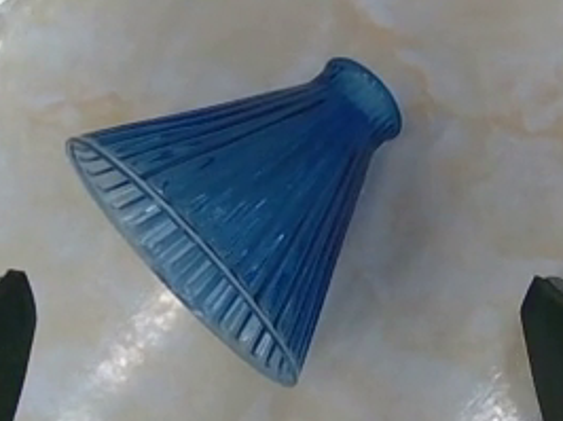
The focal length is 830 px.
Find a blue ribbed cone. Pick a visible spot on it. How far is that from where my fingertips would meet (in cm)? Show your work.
Where the fingertips would meet: pixel (277, 295), depth: about 14.9 cm
Blue ribbed cone: pixel (235, 195), depth: about 21.5 cm
Forward = object depth - fingertip depth = 21.5 - 14.9 = 6.6 cm
Right of the fingertips: about -1.2 cm
Down from the fingertips: about -1.7 cm
Total distance = sqrt(forward^2 + right^2 + down^2) = sqrt(6.6^2 + (-1.2)^2 + (-1.7)^2) = 6.9 cm
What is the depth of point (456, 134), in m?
0.274
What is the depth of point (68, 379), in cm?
28.9
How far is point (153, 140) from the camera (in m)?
0.218
